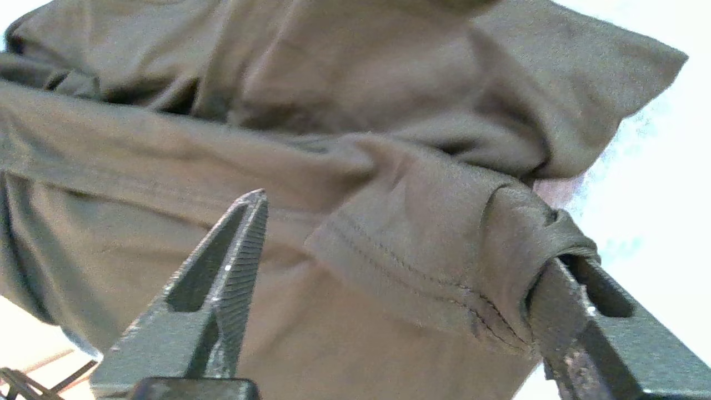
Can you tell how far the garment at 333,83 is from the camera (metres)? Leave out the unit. 0.196
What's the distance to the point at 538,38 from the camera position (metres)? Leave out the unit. 0.157
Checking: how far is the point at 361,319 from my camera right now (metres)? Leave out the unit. 0.195
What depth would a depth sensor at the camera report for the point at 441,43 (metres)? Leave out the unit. 0.175
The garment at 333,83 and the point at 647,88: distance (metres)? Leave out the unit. 0.142
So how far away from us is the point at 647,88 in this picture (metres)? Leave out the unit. 0.144
